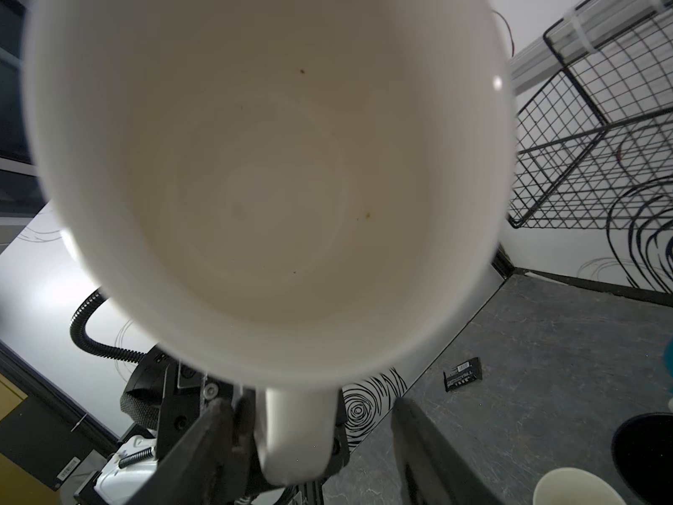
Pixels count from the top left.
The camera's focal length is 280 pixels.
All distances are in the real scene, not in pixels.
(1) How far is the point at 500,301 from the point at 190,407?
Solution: 29.6 inches
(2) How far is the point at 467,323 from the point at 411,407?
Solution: 29.7 inches
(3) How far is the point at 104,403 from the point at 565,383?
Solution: 38.5 inches
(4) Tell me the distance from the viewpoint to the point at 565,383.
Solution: 19.5 inches
